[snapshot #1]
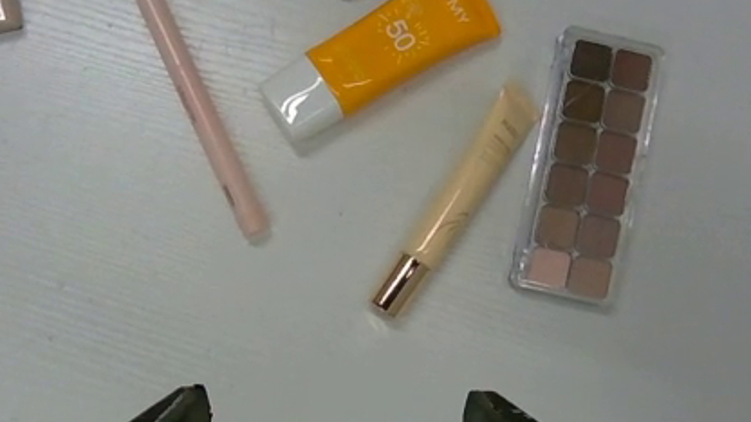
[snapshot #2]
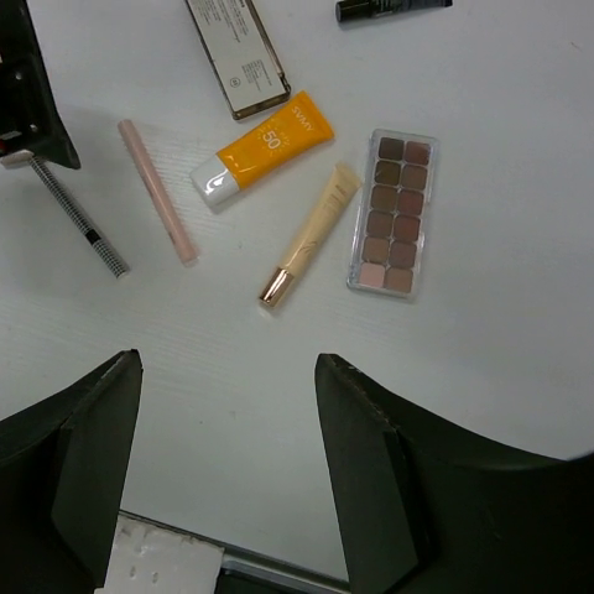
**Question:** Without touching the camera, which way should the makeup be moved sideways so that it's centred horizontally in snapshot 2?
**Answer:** left

